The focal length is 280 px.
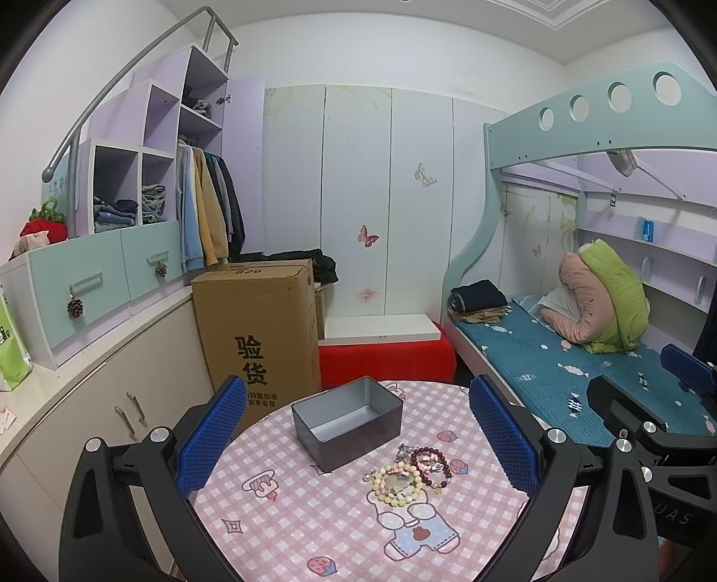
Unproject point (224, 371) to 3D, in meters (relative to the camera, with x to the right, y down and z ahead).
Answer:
(-0.566, 0.295, 1.032)

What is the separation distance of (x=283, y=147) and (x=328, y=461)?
1.623m

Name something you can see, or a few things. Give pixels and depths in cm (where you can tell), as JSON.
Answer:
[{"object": "cream bead bracelet", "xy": [396, 484]}, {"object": "open empty metal tin", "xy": [347, 421]}, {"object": "cardboard box", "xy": [260, 331], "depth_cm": 98.1}, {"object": "bunk bed", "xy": [559, 358], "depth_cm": 107.2}, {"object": "table", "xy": [313, 528], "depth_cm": 24.2}, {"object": "red bench", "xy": [385, 358], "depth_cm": 146.3}]

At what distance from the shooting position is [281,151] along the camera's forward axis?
1428 millimetres

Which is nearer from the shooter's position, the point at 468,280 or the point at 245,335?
the point at 245,335

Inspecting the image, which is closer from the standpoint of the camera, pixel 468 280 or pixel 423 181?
pixel 423 181

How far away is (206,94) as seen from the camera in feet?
3.800

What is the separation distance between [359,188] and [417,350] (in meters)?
0.979

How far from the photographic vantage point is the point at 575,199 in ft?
5.195

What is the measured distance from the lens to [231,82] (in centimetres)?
115.2

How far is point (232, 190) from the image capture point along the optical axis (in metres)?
1.310

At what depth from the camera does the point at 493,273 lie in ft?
5.696

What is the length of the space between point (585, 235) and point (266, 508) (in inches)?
93.11

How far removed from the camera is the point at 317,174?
149.4 cm

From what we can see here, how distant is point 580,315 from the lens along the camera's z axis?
1178mm

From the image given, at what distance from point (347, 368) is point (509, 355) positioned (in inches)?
32.89

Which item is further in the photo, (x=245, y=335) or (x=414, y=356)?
(x=414, y=356)

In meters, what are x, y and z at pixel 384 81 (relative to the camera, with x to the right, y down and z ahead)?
(0.150, -1.365, 1.330)
